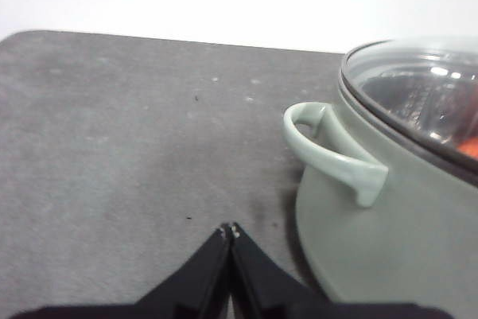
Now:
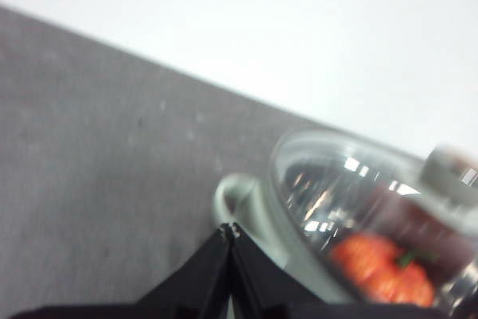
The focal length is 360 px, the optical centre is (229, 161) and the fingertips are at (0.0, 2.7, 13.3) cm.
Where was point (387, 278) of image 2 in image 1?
out of view
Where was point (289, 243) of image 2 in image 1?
[388, 150]
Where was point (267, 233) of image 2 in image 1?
[357, 147]
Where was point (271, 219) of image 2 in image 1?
[357, 131]
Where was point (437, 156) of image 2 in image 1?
out of view
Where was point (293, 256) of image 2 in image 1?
[396, 164]
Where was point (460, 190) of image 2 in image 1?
out of view
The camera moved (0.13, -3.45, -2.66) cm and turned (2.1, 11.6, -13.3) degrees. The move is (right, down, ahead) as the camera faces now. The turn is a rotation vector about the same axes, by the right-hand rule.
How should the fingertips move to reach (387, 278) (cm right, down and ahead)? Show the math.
In image 1: out of view, so can't triangulate
Estimated depth: about 28.1 cm
Right of the camera = (x - centre x) * depth / focal length = (387 - 229) * 28.1 / 360 = 12.3 cm
Down from the camera = (y - centre y) * depth / focal length = (278 - 161) * 28.1 / 360 = 9.1 cm
Offset = (right, down, depth) - fingertips = (12.3, 9.1, 28.1) - (0.0, 2.7, 13.3) = (12.3, 6.4, 14.8) cm
Between the fingers? no
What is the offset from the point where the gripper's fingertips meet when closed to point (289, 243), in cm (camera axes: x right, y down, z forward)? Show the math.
In image 1: (388, 150)
Lens distortion: small
Without the rotation = (388, 150) rotated by (-2.1, -11.6, 13.3) degrees = (305, 190)
Parallax in y = 190 - 243 = -53 px
Pixels from centre = 190 - 161 = 29 px
Depth = (focal length * move down - pixels from centre * move ahead) / parallax = (360 * (-3.45) - 29 * (-2.66)) / (-53) = (-1242 - (-77.14)) / (-53) = -1164.86 / (-53) = 22.0 cm
Right of the camera = (x - centre x) * depth / focal length = (289 - 229) * 22.0 / 360 = 3.7 cm
Down from the camera = (y - centre y) * depth / focal length = (243 - 161) * 22.0 / 360 = 5.0 cm
Offset = (right, down, depth) - fingertips = (3.7, 5.0, 22.0) - (0.0, 2.7, 13.3) = (3.7, 2.3, 8.7) cm
Between the fingers? no
